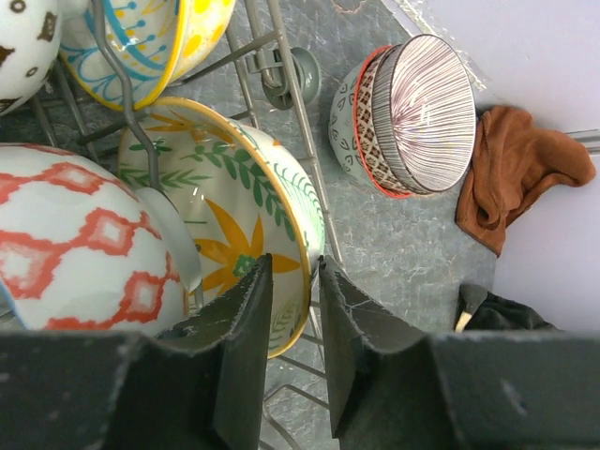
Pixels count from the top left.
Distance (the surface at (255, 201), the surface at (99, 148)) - 9 cm
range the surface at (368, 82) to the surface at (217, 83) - 10 cm
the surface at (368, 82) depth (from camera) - 25 cm
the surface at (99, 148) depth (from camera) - 19 cm
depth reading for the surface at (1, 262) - 8 cm
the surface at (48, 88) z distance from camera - 18 cm
